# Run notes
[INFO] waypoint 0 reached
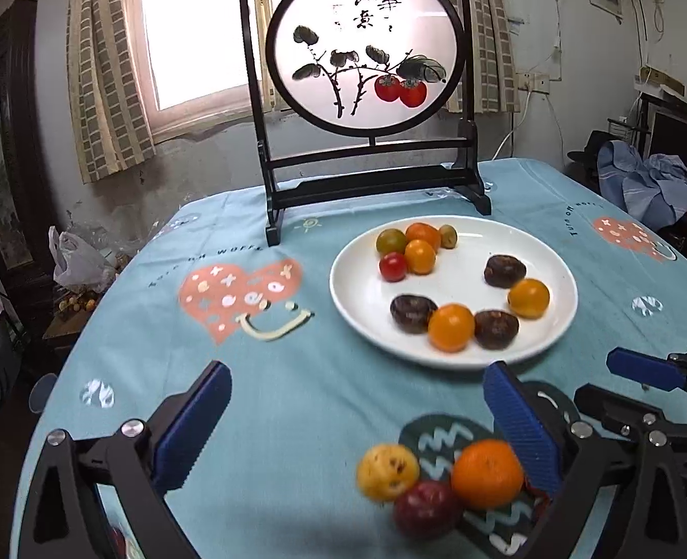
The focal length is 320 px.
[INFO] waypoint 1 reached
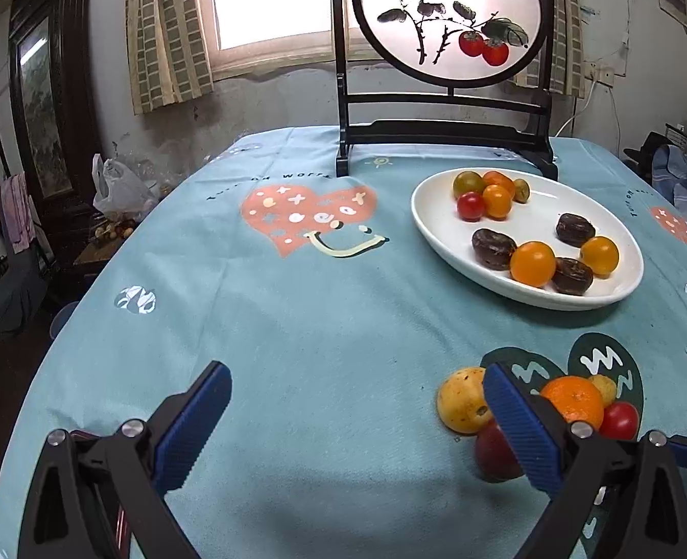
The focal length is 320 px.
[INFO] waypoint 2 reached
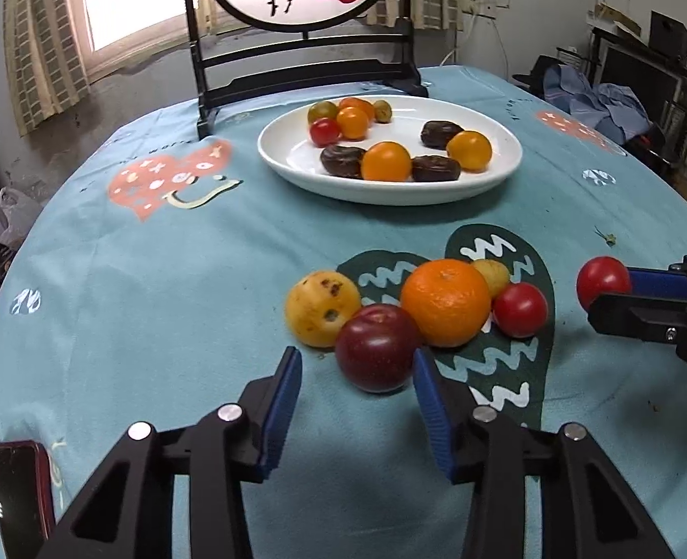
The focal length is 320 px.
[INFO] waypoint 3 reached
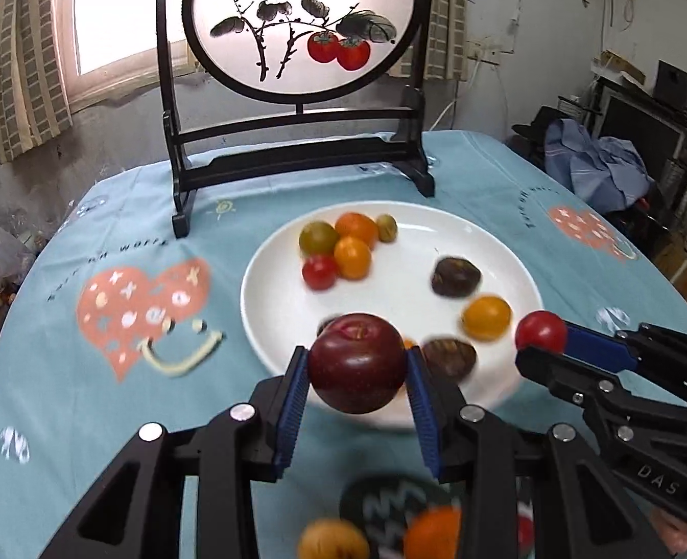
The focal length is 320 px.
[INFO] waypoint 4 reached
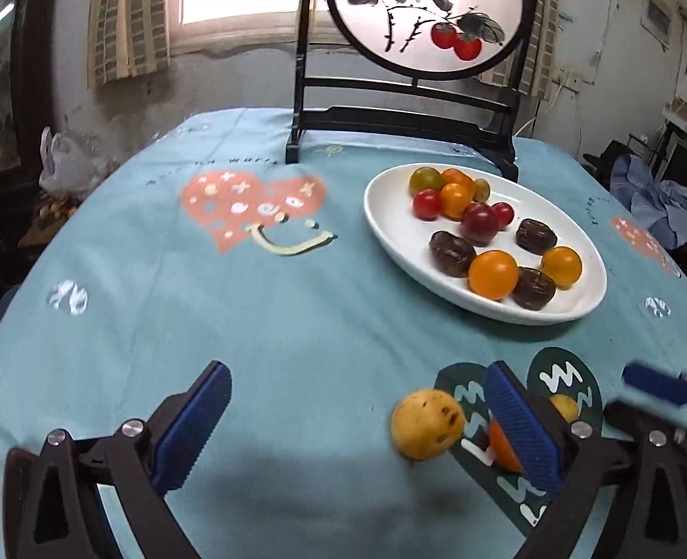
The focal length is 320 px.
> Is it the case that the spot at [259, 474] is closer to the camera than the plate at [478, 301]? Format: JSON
{"result": true}
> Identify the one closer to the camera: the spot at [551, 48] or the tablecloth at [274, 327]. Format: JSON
{"result": "tablecloth at [274, 327]"}
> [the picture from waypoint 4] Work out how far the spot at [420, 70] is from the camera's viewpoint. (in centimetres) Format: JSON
{"result_cm": 38.1}
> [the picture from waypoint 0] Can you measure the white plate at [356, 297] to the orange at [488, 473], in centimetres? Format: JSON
{"result_cm": 21.2}
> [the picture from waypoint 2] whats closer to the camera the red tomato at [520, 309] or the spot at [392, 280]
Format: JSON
{"result": "red tomato at [520, 309]"}
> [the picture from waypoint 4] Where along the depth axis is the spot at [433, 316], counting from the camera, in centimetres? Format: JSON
{"result_cm": 22.2}
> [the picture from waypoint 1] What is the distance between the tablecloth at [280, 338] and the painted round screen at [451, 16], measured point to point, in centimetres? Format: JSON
{"result_cm": 49.0}
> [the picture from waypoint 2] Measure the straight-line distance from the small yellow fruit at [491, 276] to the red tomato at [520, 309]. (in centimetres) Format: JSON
{"result_cm": 2.6}
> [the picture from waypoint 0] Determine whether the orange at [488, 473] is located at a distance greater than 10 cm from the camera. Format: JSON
{"result": true}
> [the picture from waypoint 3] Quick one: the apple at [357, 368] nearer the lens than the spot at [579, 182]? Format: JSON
{"result": true}
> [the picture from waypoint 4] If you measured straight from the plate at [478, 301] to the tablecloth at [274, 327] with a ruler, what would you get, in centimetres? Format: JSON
{"result_cm": 13.4}
